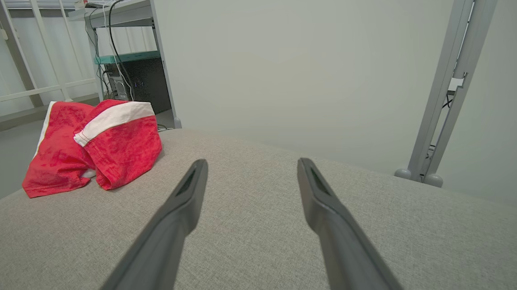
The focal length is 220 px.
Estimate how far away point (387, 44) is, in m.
0.52
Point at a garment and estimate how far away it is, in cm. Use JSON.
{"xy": [95, 146], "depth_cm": 37.0}
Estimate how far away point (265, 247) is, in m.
0.24
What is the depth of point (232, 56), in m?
0.78
